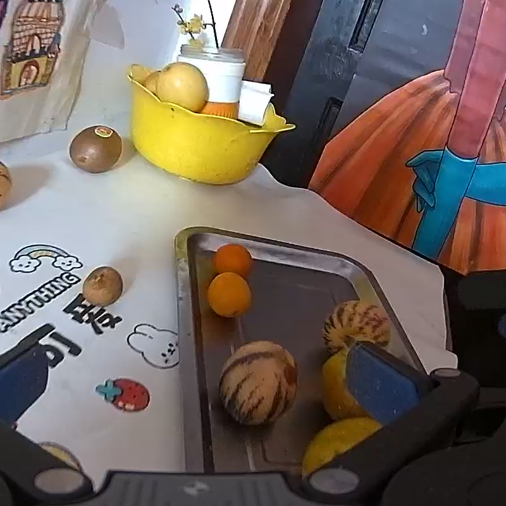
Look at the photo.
To move the view from the small striped fruit located at (260,373) over to the brown round fruit located at (95,150), should the frame pan left or right?
left
Should a planner that only sees the right half of the picture be able to grasp the brown round fruit located at (95,150)?
no
